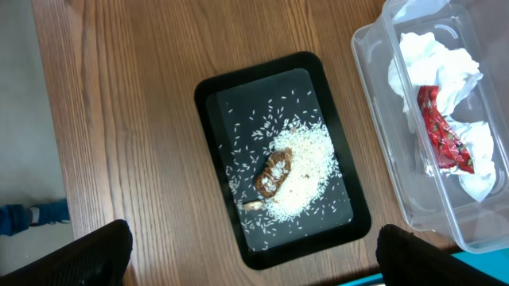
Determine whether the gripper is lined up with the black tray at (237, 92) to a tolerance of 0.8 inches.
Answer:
no
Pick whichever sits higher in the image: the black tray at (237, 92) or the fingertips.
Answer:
the black tray at (237, 92)
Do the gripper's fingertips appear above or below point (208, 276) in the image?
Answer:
above
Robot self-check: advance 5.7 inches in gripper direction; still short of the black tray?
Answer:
yes
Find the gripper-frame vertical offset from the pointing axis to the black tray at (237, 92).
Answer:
down 1.2 inches
